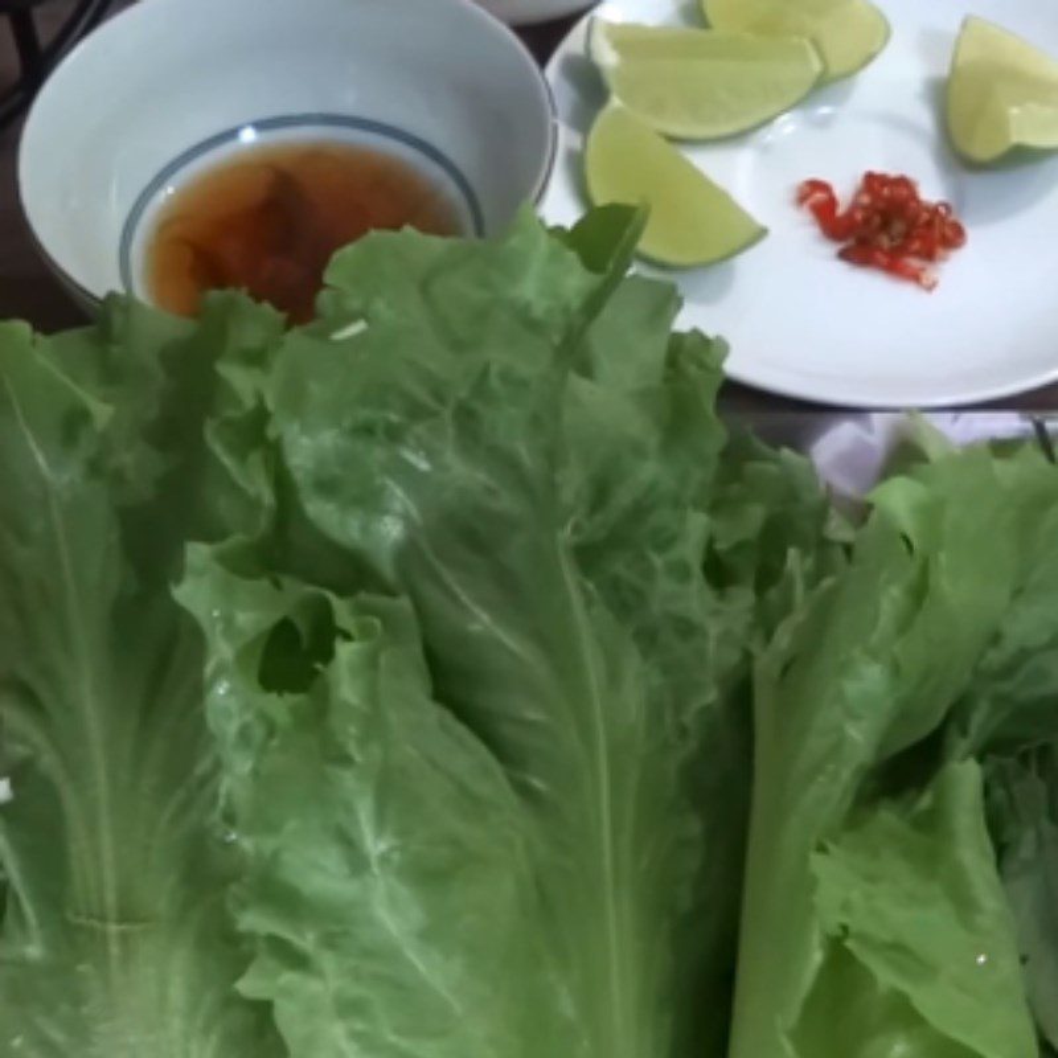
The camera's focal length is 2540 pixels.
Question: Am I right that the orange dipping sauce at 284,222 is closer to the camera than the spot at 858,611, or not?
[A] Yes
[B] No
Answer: [B] No

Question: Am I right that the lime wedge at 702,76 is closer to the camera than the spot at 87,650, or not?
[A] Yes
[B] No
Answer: [B] No

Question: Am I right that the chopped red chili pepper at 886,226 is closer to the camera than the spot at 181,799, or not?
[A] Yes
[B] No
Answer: [B] No

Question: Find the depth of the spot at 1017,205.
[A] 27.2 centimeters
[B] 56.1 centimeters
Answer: [B] 56.1 centimeters

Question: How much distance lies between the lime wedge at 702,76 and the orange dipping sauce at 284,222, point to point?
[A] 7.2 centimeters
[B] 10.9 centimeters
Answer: [B] 10.9 centimeters

